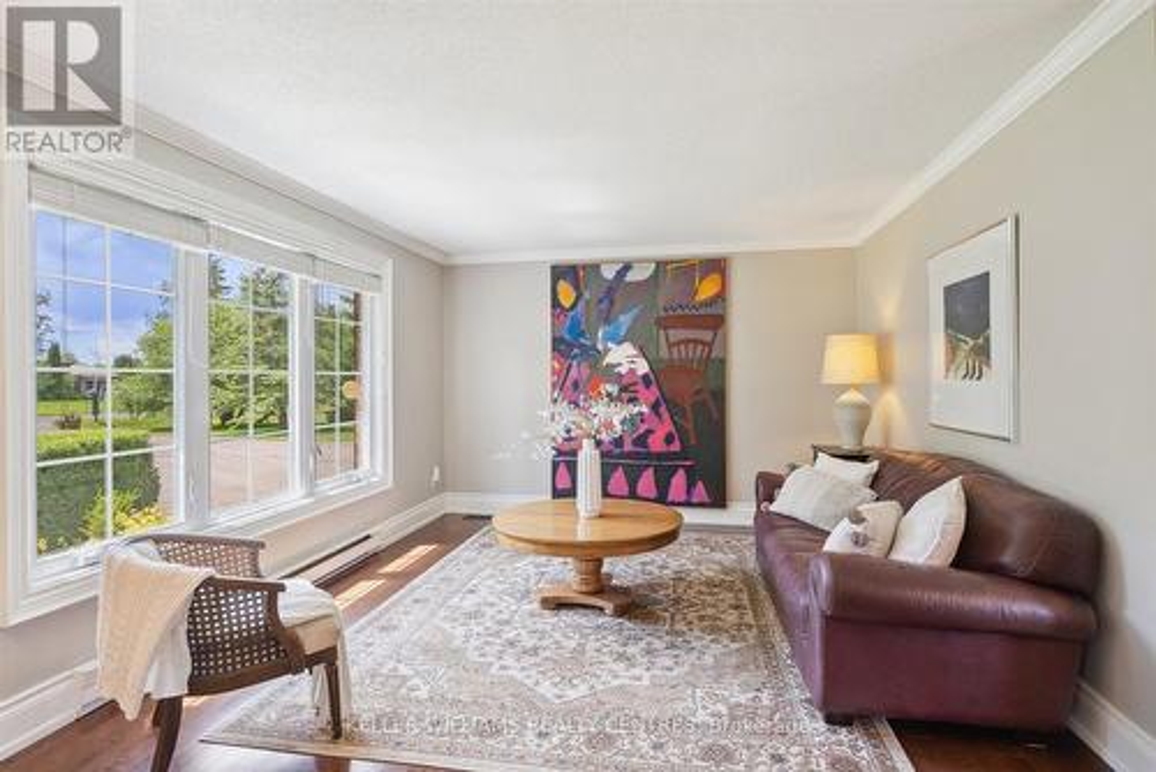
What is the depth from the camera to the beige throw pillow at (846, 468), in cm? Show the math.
Edge pixels: (813, 465), (876, 473)
Physical span parallel to the image plane ~ 38.0 cm
Span in the image = sqrt((876 - 813)**2 + (473 - 465)**2) = 64 px
Focal length ~ 590 px
Distance from the camera = focal length * physical span / span in the image = 590 * 38.0 / 64 = 350.3 cm
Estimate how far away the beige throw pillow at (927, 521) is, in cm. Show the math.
Edge pixels: (956, 477), (928, 566)
Physical span parallel to the image plane ~ 36.9 cm
Span in the image = sqrt((956 - 928)**2 + (566 - 477)**2) = 93 px
Distance from the camera = focal length * physical span / span in the image = 590 * 36.9 / 93 = 234.1 cm
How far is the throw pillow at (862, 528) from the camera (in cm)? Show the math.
Edge pixels: (822, 550), (901, 506)
Physical span parallel to the image plane ~ 38.3 cm
Span in the image = sqrt((901 - 822)**2 + (550 - 506)**2) = 90 px
Distance from the camera = focal length * physical span / span in the image = 590 * 38.3 / 90 = 251.1 cm
